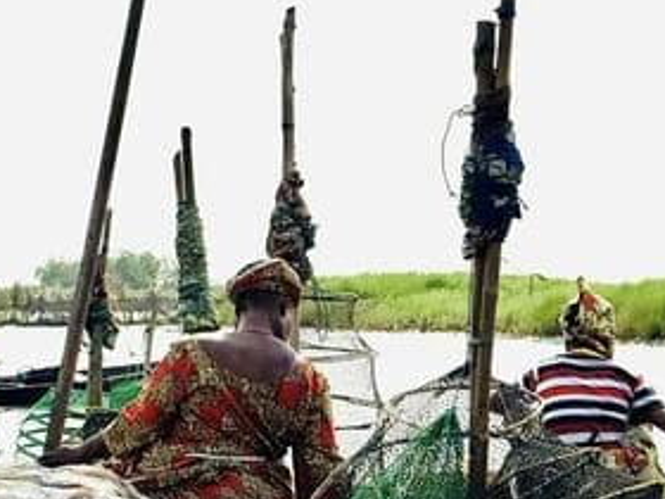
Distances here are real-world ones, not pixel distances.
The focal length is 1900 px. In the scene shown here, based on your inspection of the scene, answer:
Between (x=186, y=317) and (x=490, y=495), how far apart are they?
210 inches

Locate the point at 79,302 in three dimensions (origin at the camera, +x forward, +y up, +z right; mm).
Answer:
(9026, -254, -1206)

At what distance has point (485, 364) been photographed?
21.3ft

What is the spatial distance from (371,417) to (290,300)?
2.70 metres

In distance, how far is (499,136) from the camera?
257 inches

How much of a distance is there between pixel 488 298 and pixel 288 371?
900 millimetres

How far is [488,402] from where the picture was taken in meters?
6.48

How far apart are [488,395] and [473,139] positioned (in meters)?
0.88

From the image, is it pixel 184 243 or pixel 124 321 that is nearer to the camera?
pixel 184 243

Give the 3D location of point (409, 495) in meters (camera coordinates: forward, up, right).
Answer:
(6.53, -0.85, 0.27)

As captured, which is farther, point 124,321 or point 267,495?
point 124,321

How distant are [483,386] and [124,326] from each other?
5278cm

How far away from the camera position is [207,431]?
7088mm

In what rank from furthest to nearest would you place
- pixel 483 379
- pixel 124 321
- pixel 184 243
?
pixel 124 321 → pixel 184 243 → pixel 483 379

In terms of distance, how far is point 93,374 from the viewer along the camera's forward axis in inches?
469

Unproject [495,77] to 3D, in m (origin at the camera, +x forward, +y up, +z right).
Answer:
(6.51, 0.58, 0.55)

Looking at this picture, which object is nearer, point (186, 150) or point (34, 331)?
point (186, 150)

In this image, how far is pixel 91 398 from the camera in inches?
464

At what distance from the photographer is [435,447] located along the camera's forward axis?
6.54 metres

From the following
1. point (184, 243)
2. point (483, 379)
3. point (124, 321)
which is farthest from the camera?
point (124, 321)

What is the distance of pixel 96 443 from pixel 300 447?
0.78 metres

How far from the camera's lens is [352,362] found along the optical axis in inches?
384

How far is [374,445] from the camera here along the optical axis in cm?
672
